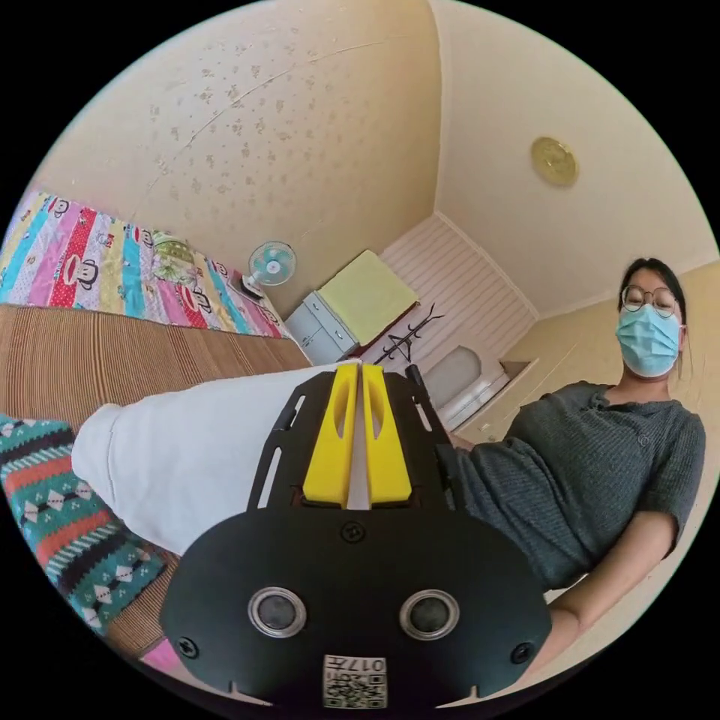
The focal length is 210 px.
Input: Is the point at (456, 397) more distant from the camera than 18 feet?
Output: No.
Input: How much distance separates the camera from the point at (382, 203) (feet)?
Output: Roughly 6.8 feet.
Input: Distance of the point at (325, 324) from camera < 6 feet?
Output: No.
Input: In this photo, does the point at (448, 318) lie less than 5.2 feet from the point the shot was taken from?
Output: No.
Input: what is distance of the point at (423, 206) to the camera
(Unit: feet)
Output: Roughly 8.6 feet.
Input: Guess how far the point at (473, 272) is from the lens. (Unit: feet)
Output: Roughly 9.4 feet.
